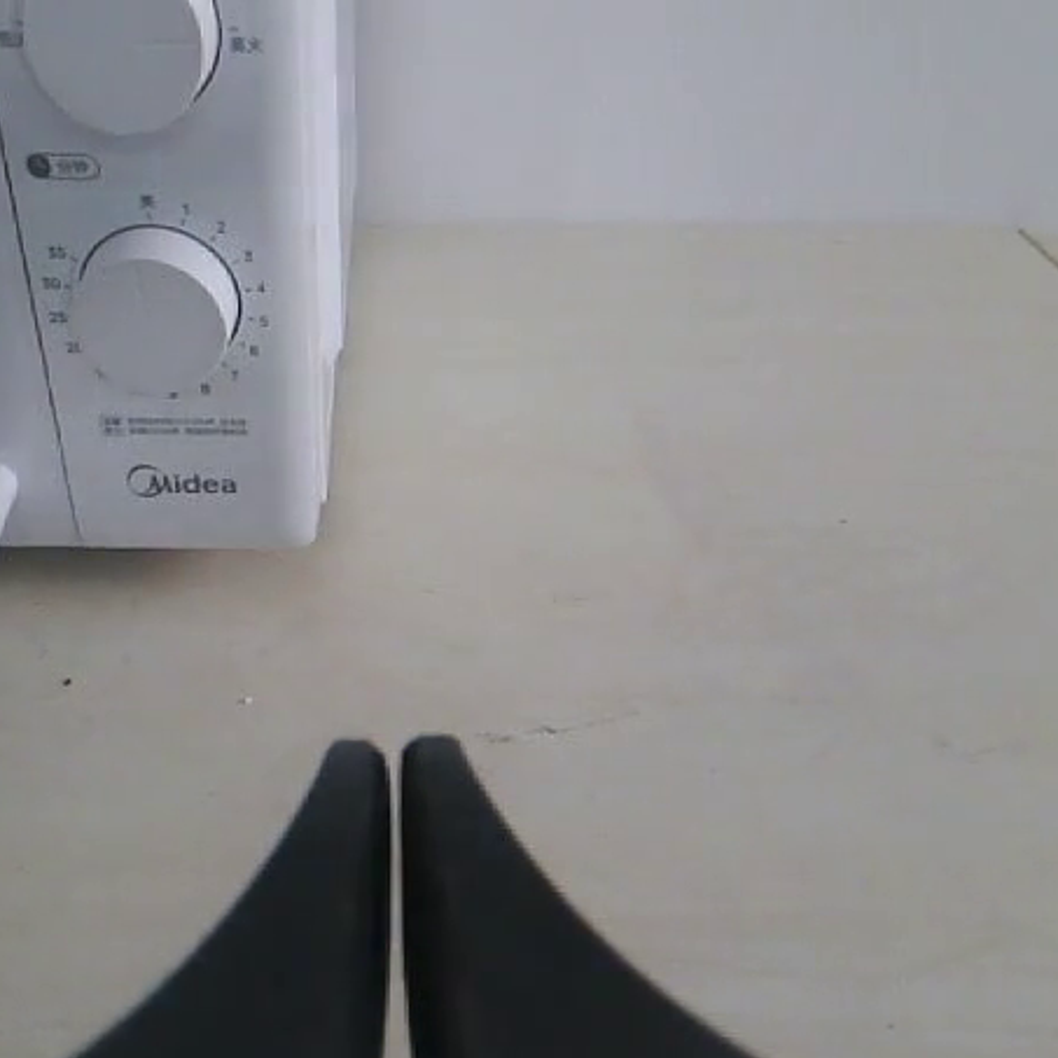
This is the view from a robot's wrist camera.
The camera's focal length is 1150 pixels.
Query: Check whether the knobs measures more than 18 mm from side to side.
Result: Yes.
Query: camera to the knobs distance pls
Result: 322 mm.
